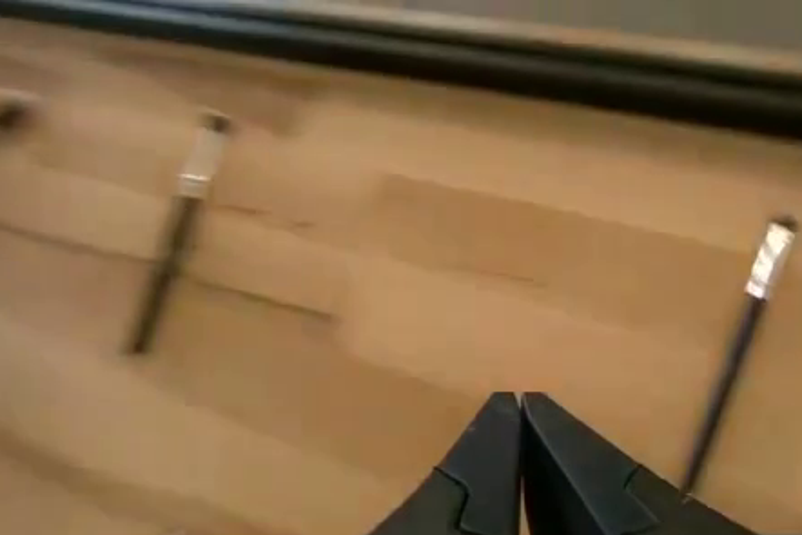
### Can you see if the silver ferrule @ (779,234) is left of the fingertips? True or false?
False.

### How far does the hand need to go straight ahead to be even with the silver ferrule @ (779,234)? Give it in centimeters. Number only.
12.6

